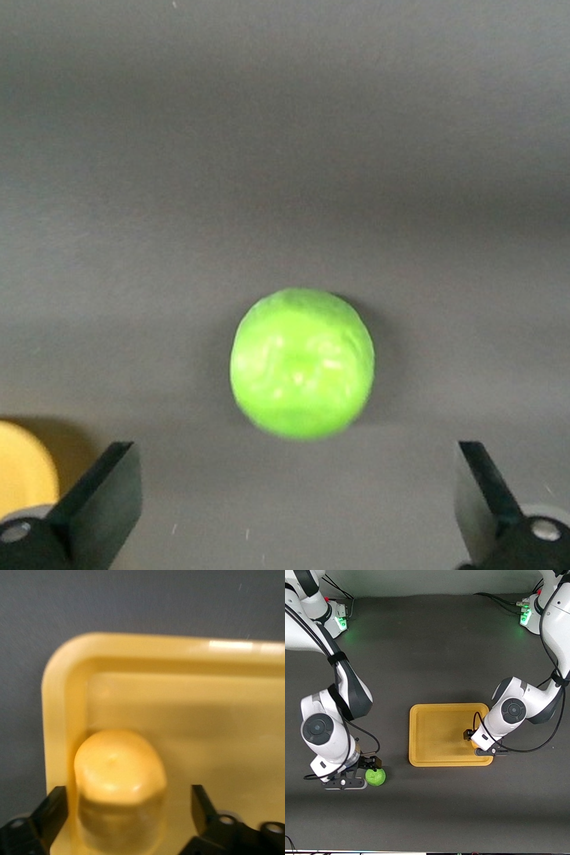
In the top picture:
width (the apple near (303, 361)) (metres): 0.07
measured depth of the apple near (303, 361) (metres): 0.24
